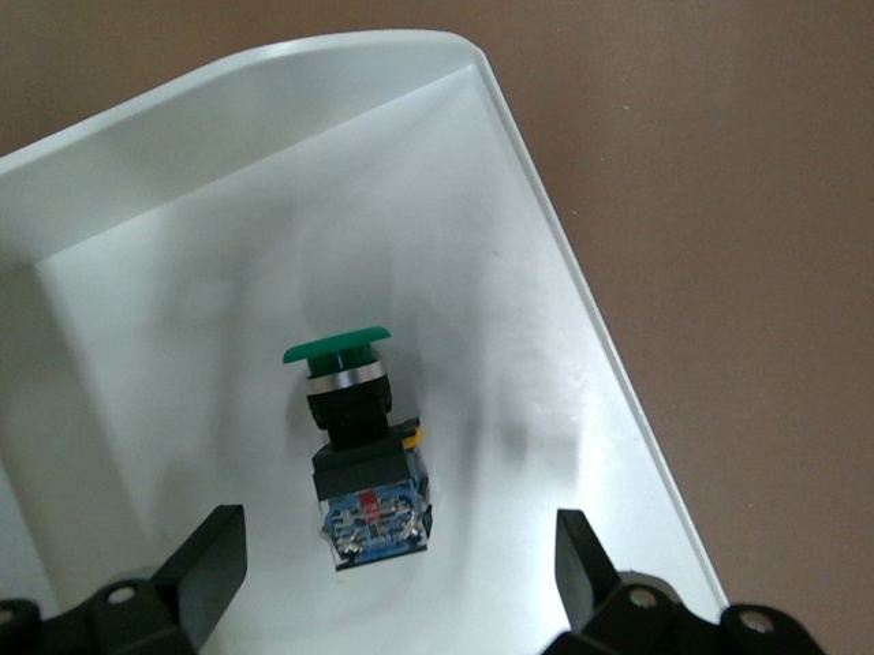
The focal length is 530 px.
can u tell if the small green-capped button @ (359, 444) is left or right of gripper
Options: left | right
left
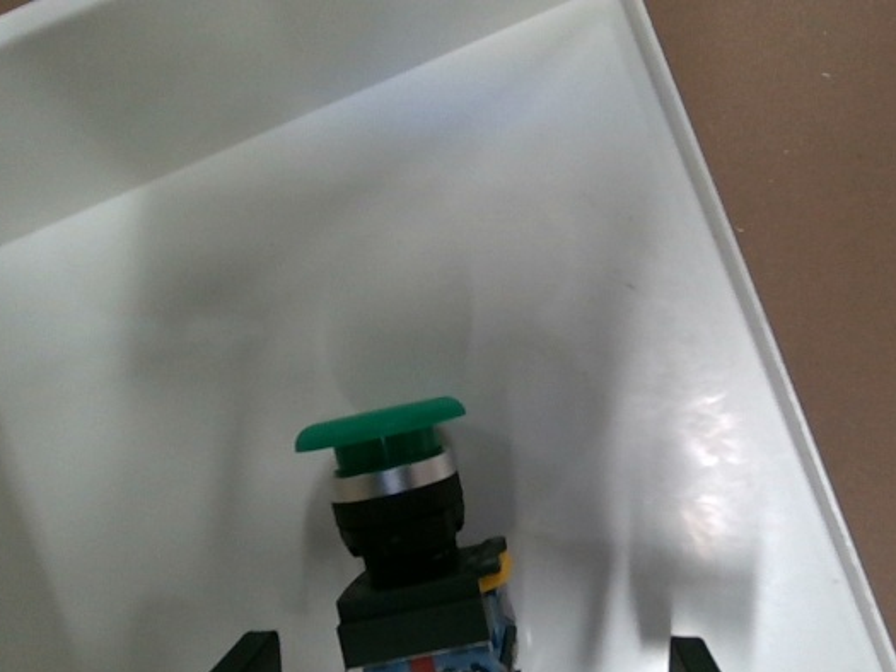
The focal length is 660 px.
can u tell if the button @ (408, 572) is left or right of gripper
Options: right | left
left
